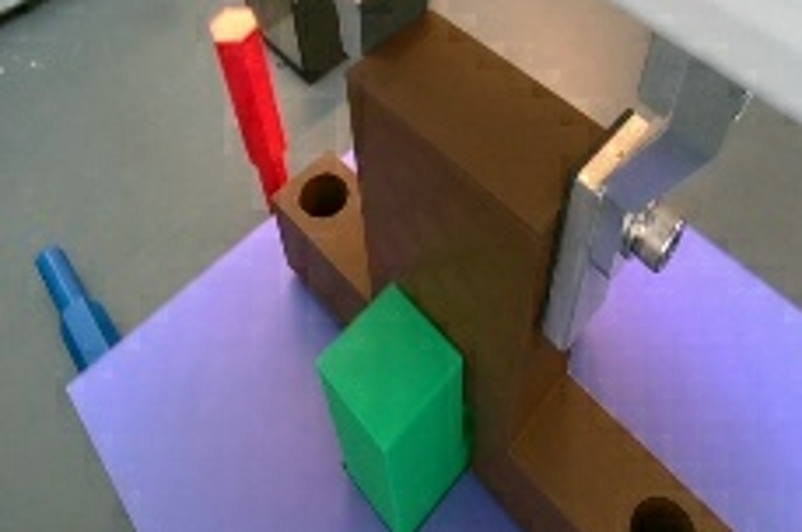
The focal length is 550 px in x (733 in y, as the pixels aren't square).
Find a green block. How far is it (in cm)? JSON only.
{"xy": [393, 386], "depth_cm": 15.0}
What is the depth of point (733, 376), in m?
0.210
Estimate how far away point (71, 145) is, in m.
0.367
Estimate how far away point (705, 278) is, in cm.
23.1
